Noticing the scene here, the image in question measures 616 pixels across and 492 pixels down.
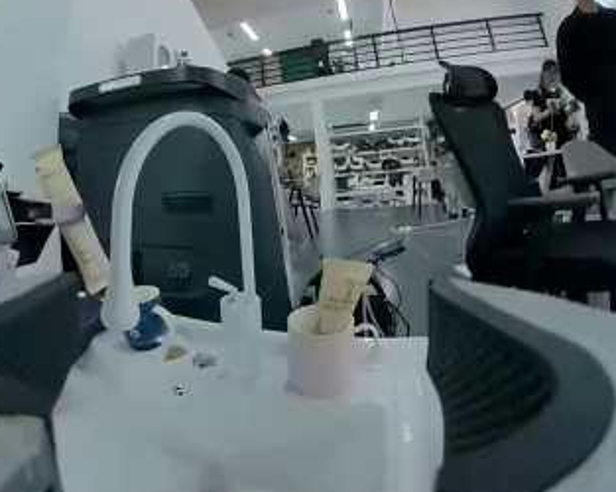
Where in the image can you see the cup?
[140,323]

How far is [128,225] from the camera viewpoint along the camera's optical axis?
0.657 ft

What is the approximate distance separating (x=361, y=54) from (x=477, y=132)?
5223 mm

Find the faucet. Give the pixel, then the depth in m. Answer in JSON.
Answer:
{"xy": [126, 211], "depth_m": 0.197}

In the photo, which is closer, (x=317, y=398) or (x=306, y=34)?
(x=317, y=398)

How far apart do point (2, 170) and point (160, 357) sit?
360mm

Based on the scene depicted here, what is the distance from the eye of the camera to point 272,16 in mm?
5045

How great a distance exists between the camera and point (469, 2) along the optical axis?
13.907 feet

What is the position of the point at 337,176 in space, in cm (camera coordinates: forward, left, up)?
(566.9, -58.8, 130.4)

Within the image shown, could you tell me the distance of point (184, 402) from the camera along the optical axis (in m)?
0.381

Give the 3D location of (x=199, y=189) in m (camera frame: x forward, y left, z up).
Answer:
(0.637, 0.243, 0.118)

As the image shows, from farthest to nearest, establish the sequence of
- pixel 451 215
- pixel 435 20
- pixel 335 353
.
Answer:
1. pixel 435 20
2. pixel 451 215
3. pixel 335 353

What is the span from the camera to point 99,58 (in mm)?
1351

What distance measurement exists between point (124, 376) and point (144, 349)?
61 millimetres

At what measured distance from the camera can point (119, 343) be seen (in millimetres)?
476

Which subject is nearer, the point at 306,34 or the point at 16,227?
the point at 16,227

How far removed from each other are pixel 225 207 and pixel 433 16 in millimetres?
6343

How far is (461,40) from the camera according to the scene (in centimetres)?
453.7

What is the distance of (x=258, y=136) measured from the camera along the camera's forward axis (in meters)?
0.748
